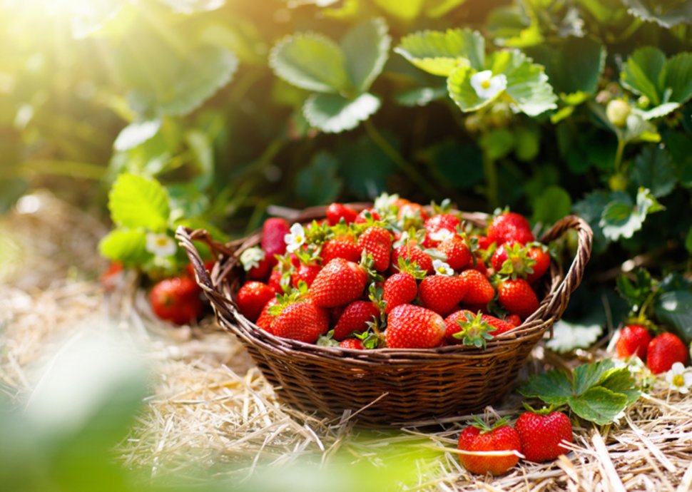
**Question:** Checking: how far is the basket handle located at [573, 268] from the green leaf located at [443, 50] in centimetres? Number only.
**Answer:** 22.7

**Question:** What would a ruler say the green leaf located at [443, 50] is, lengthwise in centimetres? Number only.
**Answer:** 7.3

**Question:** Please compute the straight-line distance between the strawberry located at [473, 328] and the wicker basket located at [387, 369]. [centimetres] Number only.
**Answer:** 6.0

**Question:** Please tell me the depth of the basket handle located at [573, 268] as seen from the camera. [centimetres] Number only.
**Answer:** 66.0

